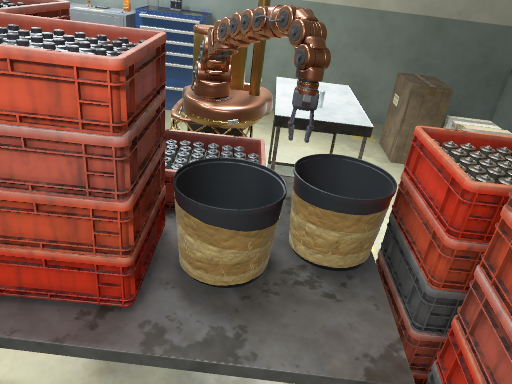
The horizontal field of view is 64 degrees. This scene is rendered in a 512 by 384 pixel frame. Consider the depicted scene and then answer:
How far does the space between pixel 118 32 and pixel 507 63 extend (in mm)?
4837

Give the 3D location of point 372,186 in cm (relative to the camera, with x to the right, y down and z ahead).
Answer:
(28.7, -1.4, 101.7)

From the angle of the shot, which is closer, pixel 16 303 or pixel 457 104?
pixel 16 303

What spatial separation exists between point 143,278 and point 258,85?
48.55 inches

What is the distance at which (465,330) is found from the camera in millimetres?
687

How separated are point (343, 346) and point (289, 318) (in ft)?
0.37

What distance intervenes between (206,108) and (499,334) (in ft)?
4.44

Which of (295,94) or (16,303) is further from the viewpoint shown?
(295,94)

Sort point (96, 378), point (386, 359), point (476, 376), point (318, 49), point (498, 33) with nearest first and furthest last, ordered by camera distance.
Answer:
point (476, 376), point (386, 359), point (318, 49), point (96, 378), point (498, 33)

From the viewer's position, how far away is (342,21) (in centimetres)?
435.4

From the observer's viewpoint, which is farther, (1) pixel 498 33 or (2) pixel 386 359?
(1) pixel 498 33

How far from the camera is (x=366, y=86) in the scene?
4.65 meters

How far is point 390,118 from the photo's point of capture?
395.0 cm

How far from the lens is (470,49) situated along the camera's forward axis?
14.479 feet

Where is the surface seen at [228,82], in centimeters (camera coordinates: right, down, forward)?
(-11.7, -46.5, 175.1)

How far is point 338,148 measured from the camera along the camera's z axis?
3969 millimetres

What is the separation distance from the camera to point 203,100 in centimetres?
172.1

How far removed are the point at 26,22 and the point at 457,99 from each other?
188.19 inches

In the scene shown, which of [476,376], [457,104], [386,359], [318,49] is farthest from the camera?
[457,104]

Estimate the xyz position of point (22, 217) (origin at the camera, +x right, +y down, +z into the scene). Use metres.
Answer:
(-0.389, 0.042, 0.687)

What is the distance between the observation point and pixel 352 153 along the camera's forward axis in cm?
389.3

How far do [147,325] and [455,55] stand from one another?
4708 millimetres

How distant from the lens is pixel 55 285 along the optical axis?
75.5cm
